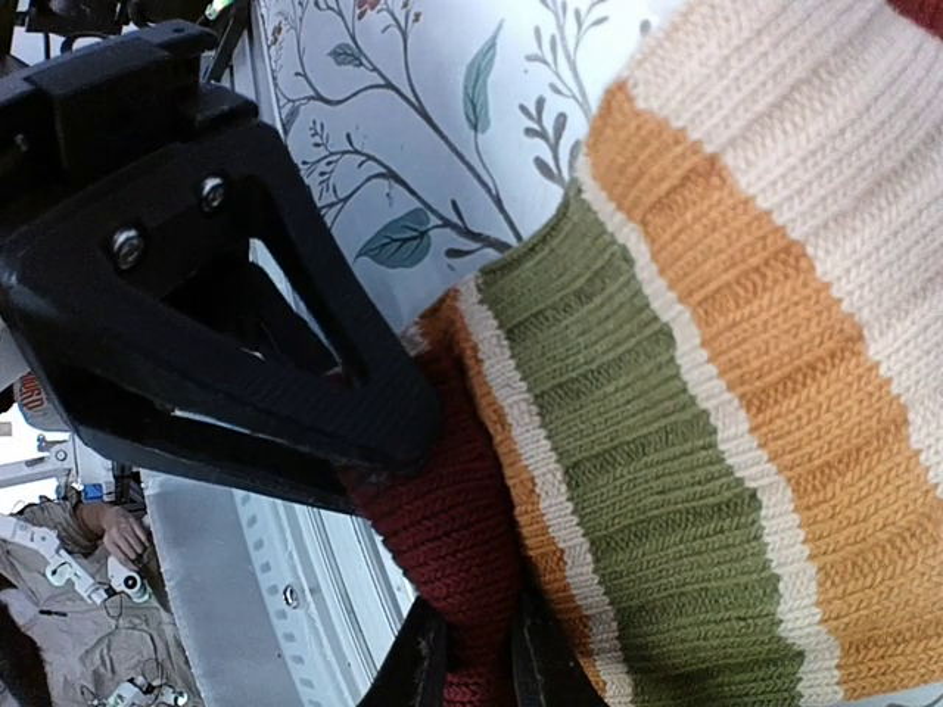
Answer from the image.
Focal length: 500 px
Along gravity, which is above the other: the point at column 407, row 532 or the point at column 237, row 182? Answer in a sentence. It's the point at column 237, row 182.
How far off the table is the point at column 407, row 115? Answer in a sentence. It's 0 millimetres up.
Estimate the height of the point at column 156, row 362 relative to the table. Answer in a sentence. Its height is 62 millimetres.
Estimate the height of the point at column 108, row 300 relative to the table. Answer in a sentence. It's 70 millimetres up.
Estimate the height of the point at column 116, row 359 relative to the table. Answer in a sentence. It's 69 millimetres up.
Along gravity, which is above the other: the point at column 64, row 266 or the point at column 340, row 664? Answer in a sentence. It's the point at column 64, row 266.
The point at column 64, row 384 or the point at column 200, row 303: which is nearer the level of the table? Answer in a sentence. It's the point at column 200, row 303.
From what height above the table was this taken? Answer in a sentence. The camera is at 76 millimetres.
